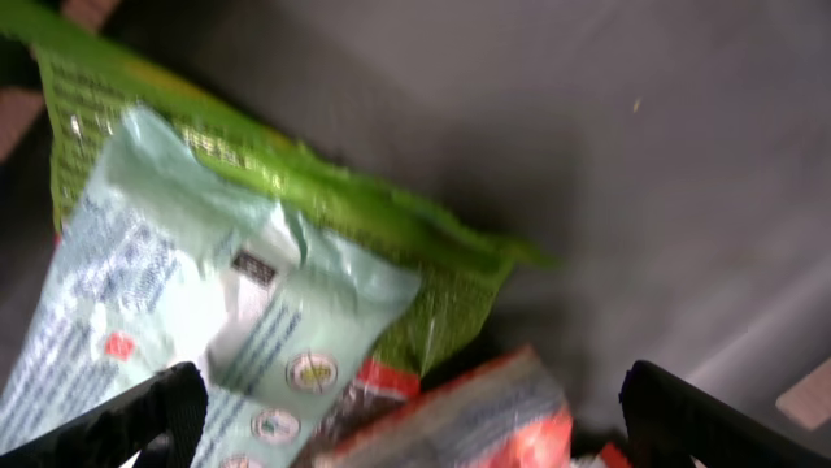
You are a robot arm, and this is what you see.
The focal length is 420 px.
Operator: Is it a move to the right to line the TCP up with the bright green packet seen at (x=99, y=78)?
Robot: No
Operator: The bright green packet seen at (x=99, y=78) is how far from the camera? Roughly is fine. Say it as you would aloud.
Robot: Ninety-nine millimetres
